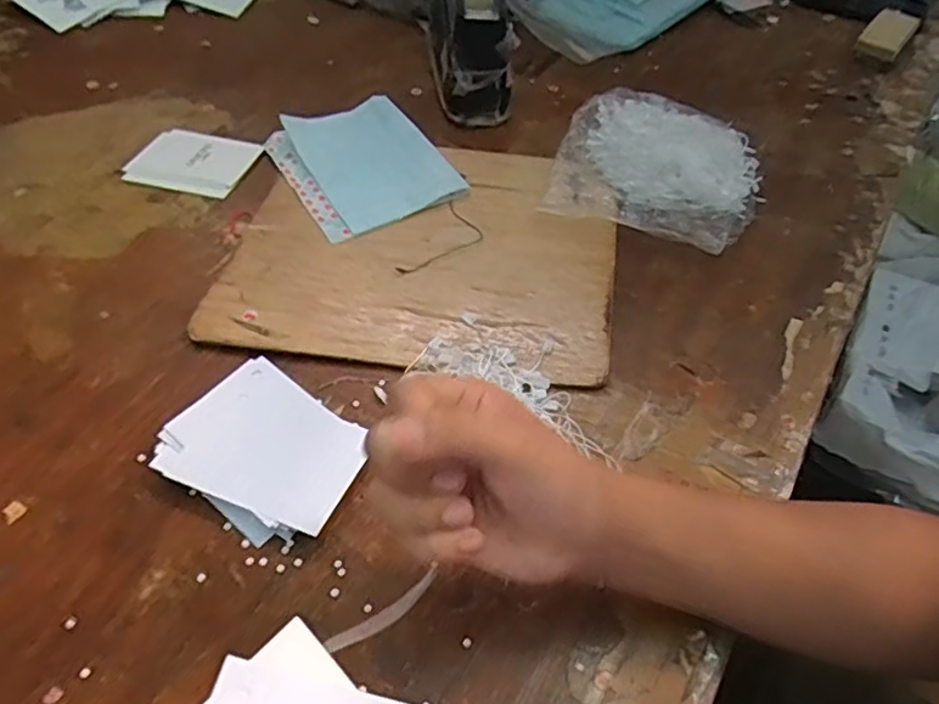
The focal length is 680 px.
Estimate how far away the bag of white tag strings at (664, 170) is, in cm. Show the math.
Edges: (558, 147), (758, 199)
Real size ≈ 18.1 cm
Apparent size = √((758 - 558)² + (199 - 147)²) = 207 px
Depth = focal length × real size / apparent size = 680 × 18.1 / 207 = 59.5 cm
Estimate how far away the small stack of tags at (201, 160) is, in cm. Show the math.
Edges: (122, 178), (263, 147)
Real size ≈ 12.6 cm
Apparent size = √((263 - 122)² + (178 - 147)²) = 144 px
Depth = focal length × real size / apparent size = 680 × 12.6 / 144 = 59.5 cm
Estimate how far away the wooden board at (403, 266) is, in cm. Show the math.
Edges: (190, 317), (610, 365)
Real size ≈ 33.1 cm
Apparent size = √((610 - 190)² + (365 - 317)²) = 423 px
Depth = focal length × real size / apparent size = 680 × 33.1 / 423 = 53.2 cm
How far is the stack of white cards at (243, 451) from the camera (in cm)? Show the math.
Edges: (167, 421), (321, 531)
Real size ≈ 11.2 cm
Apparent size = √((321 - 167)² + (531 - 421)²) = 189 px
Depth = focal length × real size / apparent size = 680 × 11.2 / 189 = 40.3 cm
